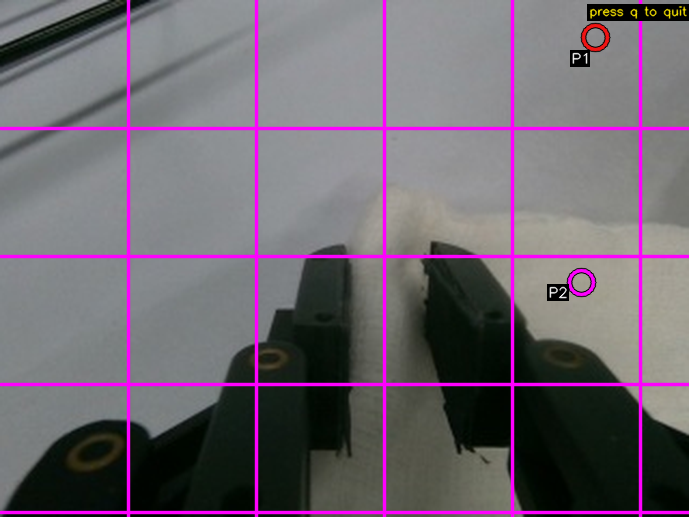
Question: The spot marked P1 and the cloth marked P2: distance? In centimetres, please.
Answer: Around 11.9 centimeters

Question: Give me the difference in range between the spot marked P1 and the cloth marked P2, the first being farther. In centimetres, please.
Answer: Around 7.0 centimeters

